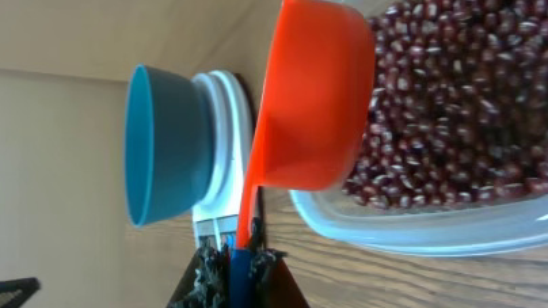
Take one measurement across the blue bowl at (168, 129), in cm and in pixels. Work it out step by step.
True size: about 13.9 cm
Edges: (168, 72), (168, 217)
Size in the image = 217 - 72 = 145 px
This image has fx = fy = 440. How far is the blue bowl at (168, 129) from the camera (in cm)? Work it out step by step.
Distance from the camera = focal length * true size / size in the image = 440 * 13.9 / 145 = 42.2 cm
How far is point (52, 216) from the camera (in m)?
1.119
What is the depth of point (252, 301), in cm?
7.3
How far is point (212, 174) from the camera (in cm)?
42.7
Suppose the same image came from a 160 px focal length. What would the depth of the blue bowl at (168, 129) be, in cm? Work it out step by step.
Distance from the camera = focal length * true size / size in the image = 160 * 13.9 / 145 = 15.3 cm
